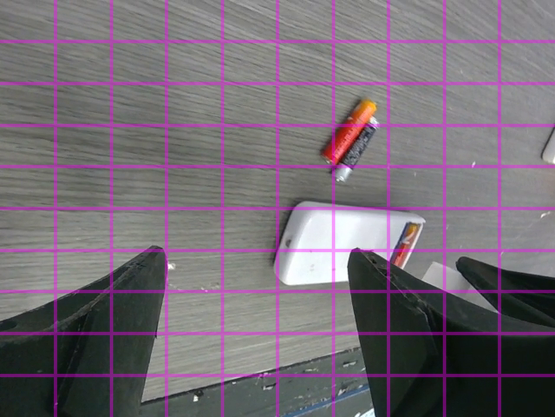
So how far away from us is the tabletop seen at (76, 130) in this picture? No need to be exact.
0.15 m
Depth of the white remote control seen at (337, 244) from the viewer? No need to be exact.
0.24 m
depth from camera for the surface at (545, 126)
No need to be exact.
0.38 m
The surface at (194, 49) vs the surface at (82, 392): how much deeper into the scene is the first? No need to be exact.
0.08 m
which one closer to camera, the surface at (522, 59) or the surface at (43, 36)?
the surface at (43, 36)
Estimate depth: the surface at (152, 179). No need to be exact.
0.18 m
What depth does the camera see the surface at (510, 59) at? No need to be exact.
0.30 m
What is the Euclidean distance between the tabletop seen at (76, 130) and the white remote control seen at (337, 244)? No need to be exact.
0.16 m
